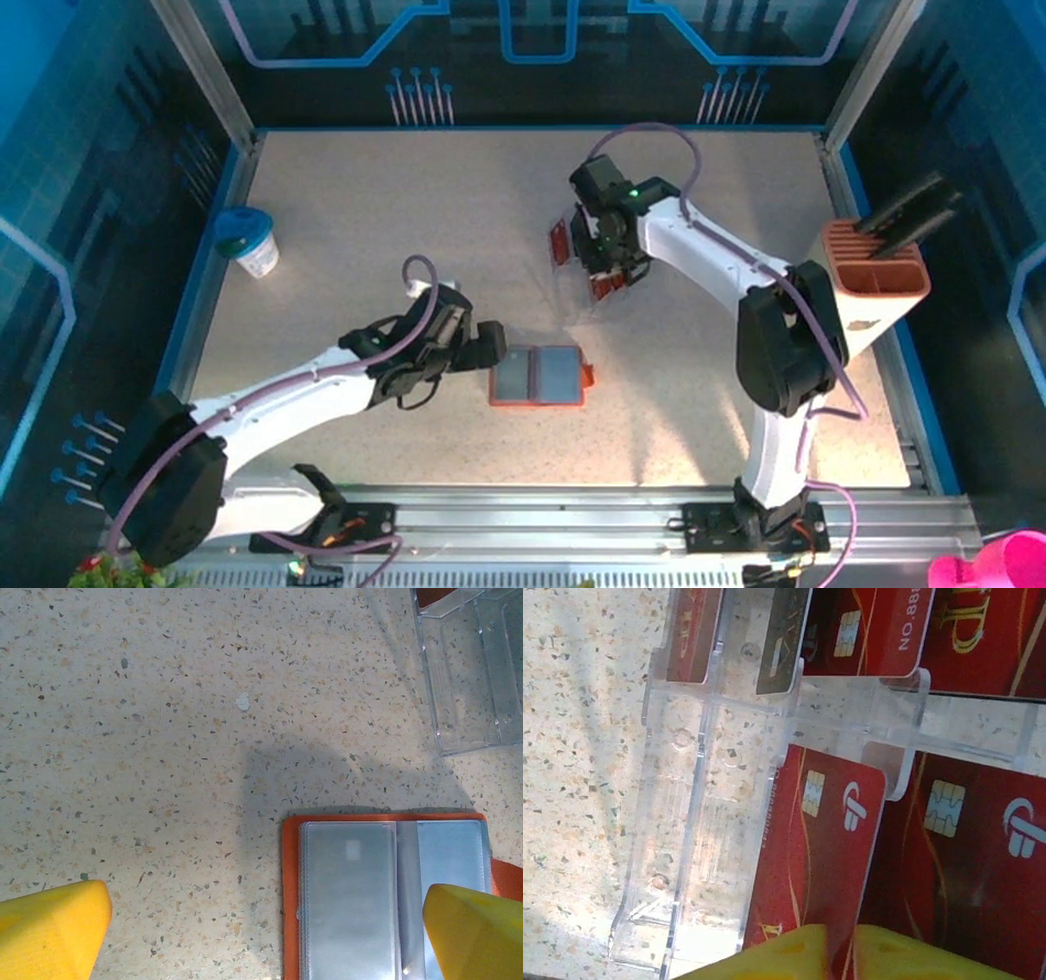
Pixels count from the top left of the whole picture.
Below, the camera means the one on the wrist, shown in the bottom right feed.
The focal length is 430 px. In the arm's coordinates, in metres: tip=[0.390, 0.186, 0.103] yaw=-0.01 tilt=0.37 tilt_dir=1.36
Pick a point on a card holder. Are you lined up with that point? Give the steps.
Card holder: at (694, 800)
Going straight down, the gripper lands at: (823, 847)
Error right in the image ≈ -0.053 m
Error up in the image ≈ 0.021 m
Image right, in the arm's axes = (cos(yaw), sin(yaw)) = (cos(-0.01), sin(-0.01)) = (1.000, -0.010)
Image up, in the arm's axes = (-sin(yaw), cos(yaw)) = (0.010, 1.000)
Move = error right × image right + error up × image up = -0.053 × (1.000, -0.010) + 0.021 × (0.010, 1.000) = (-0.053, 0.022) m
Goal = tip + move = (0.390, 0.186) + (-0.053, 0.022) = (0.337, 0.208) m
Length of the move = √((-0.053)² + 0.022²) = 0.057 m
Lined up (within 0.02 m)? 0.057 ≥ 0.02, so no
